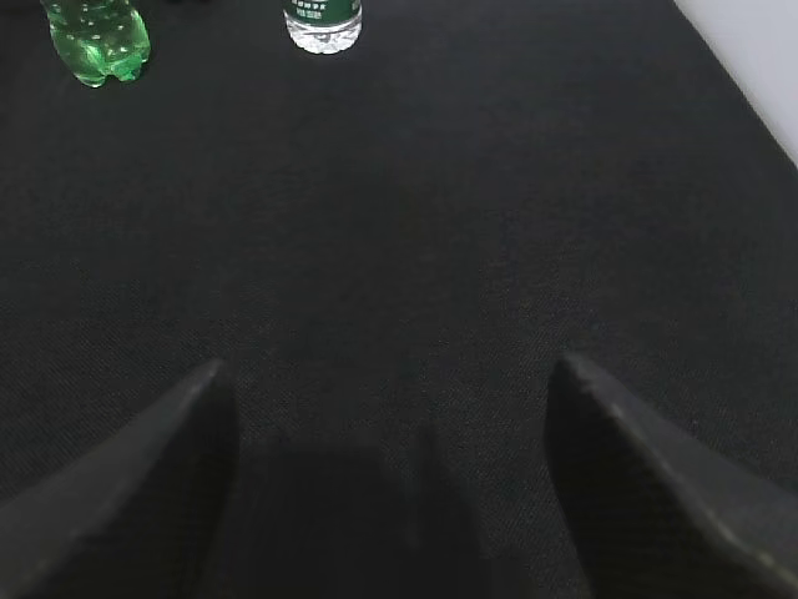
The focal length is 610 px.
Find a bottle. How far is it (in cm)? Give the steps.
Pixel: (322, 25)
Endpoints: (287, 26), (360, 26)
Span in pixels = 360 - 287 = 73 px
Physical span ≈ 5.2 cm
Depth = focal length * physical span / span in pixels = 610 * 5.2 / 73 = 43.5 cm
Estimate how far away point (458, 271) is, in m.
0.322
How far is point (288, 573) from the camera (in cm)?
23.6
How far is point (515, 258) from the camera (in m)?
0.328
